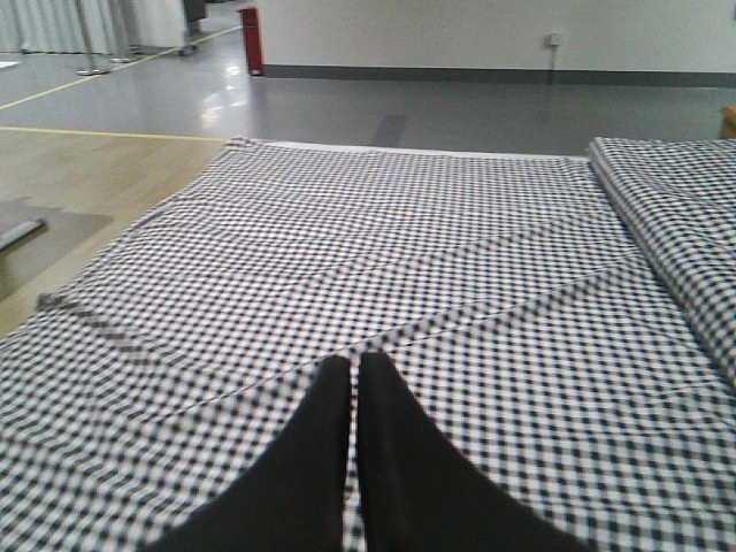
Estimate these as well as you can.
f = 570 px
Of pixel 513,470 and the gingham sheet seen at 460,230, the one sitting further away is the gingham sheet seen at 460,230.
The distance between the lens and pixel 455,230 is 117.7 cm.
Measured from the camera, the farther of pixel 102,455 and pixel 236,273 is pixel 236,273.
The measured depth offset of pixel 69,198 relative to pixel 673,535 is 218.1 cm.
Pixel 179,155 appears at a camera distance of 327.2 cm.
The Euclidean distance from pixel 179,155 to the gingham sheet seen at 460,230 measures 248.0 cm.
